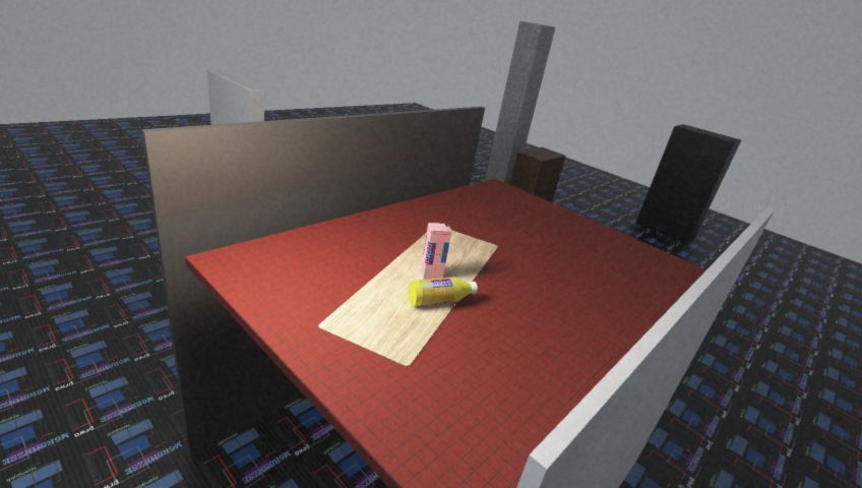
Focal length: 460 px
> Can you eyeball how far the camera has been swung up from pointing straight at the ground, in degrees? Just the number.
62
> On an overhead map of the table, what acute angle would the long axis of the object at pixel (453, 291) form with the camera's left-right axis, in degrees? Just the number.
21
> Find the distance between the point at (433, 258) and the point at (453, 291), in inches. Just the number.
4.5
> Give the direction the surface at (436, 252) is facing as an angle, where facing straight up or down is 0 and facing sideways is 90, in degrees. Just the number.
90
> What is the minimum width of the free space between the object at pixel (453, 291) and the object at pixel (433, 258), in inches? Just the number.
2.2
